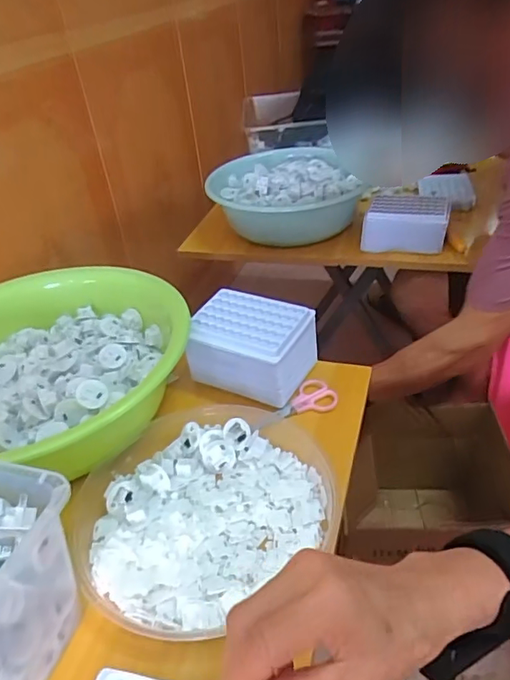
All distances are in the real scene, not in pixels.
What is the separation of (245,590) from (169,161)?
1032mm

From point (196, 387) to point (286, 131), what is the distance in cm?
62.7

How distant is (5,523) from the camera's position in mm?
355

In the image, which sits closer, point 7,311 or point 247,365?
point 247,365

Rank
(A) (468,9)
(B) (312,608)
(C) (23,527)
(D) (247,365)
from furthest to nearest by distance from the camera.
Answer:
1. (A) (468,9)
2. (D) (247,365)
3. (C) (23,527)
4. (B) (312,608)

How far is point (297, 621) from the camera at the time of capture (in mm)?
232

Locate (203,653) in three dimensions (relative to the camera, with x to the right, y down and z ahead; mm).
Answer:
(-39, 237, 388)

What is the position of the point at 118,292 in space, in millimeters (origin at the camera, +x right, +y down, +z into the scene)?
(-180, -63, 677)

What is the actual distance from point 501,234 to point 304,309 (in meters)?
0.317

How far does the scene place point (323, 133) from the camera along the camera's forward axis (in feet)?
3.497

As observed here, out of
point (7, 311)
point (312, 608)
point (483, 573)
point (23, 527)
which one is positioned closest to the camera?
point (312, 608)

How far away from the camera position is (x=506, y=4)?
3.099ft

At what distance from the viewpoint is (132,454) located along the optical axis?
54.6cm

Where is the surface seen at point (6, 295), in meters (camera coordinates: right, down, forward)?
(-0.313, -0.056, 0.647)

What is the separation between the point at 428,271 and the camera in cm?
86.5

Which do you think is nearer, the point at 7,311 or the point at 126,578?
the point at 126,578

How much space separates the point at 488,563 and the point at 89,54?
0.858m

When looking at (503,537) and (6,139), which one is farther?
(6,139)

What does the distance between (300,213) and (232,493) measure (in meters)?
0.494

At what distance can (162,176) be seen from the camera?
1.226 meters

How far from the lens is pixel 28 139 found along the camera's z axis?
841mm

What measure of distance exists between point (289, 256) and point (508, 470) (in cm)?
55.8

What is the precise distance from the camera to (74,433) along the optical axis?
0.446 m
